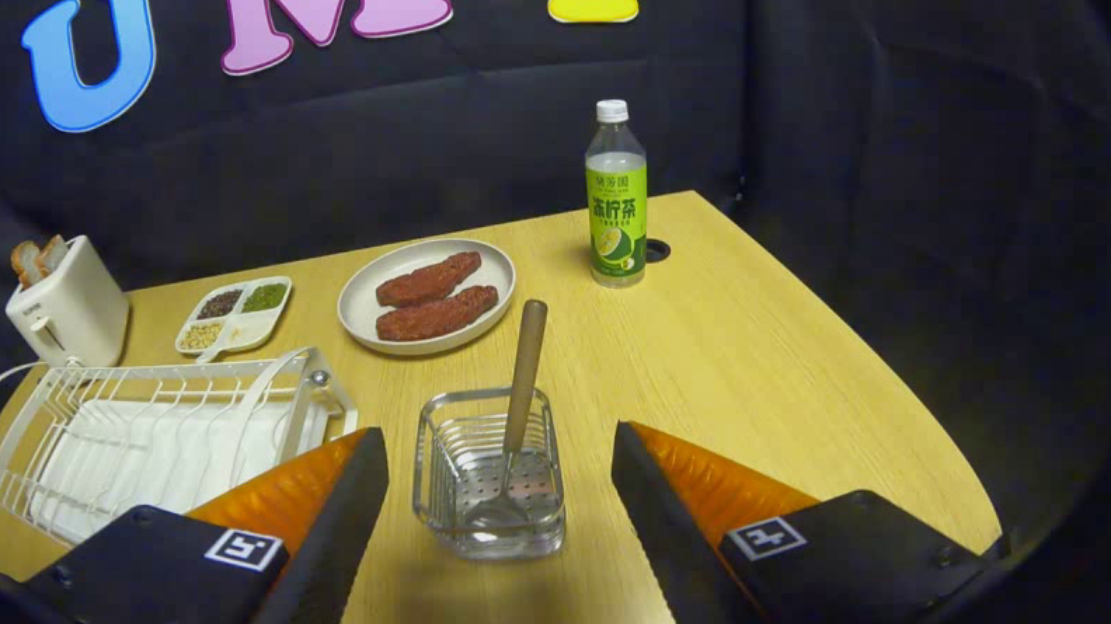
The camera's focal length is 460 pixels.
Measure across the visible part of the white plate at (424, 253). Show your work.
Real size ≈ 20.3 cm
Edge pixels: (340, 319), (515, 275)
Size in pixels = √((515 − 340)² + (319 − 275)²) = 180 px
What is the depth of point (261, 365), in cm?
33.3
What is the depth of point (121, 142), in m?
0.538
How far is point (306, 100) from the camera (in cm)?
59.6
